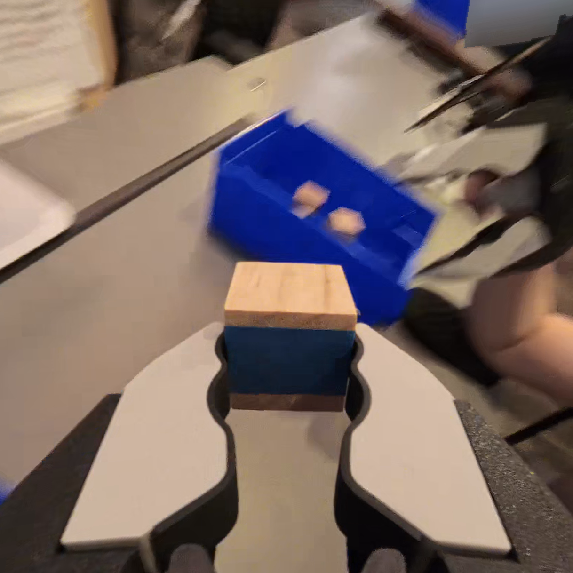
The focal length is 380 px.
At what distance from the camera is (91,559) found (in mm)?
53

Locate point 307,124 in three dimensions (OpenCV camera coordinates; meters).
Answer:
(0.033, -0.231, 0.619)

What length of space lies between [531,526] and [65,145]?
0.62 metres

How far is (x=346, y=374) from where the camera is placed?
11.8cm

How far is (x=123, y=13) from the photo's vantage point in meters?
0.98

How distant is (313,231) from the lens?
46.2 centimetres

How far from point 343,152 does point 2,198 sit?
44.4cm

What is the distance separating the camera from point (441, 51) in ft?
5.96

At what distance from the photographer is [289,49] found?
1.21 meters

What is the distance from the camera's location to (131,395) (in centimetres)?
8.9

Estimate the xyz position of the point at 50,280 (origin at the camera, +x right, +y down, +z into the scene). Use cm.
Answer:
(-23.7, -0.1, 39.1)

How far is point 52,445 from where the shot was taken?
0.948ft

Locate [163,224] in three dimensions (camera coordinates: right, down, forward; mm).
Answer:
(-157, -71, 507)

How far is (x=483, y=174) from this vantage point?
286 mm
